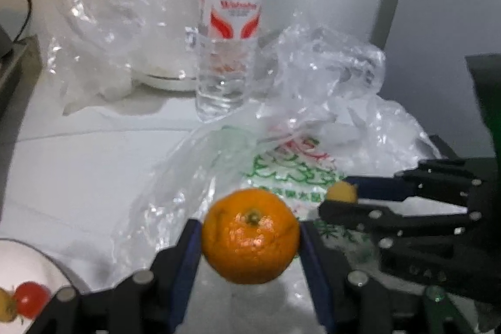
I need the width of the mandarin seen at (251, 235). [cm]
about 4.2 centimeters

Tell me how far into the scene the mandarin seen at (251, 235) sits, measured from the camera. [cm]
about 10.2 centimeters

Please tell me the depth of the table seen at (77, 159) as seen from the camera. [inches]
about 9.7 inches

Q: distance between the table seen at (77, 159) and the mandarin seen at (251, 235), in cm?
about 23.8 centimeters

